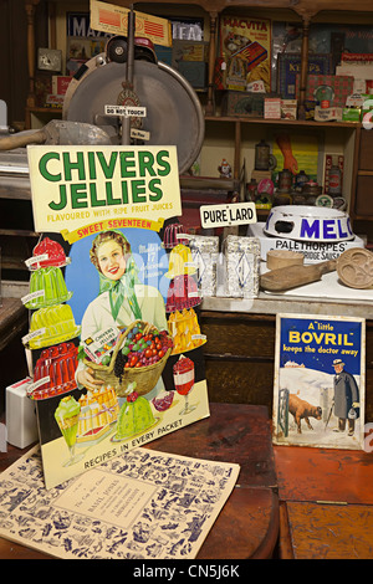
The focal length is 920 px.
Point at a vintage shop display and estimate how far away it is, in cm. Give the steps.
Position in the image: (110, 307)
Edge pixels: (107, 146), (112, 456)
Size in the image = sqrt((112 - 107)^2 + (456 - 146)^2) = 310 px
Physical size ≈ 50.0 cm
Distance = focal length * physical size / size in the image = 920 * 50.0 / 310 = 148.4 cm
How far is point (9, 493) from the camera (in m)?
1.410
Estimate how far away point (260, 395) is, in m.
1.729
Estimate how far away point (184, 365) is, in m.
1.592
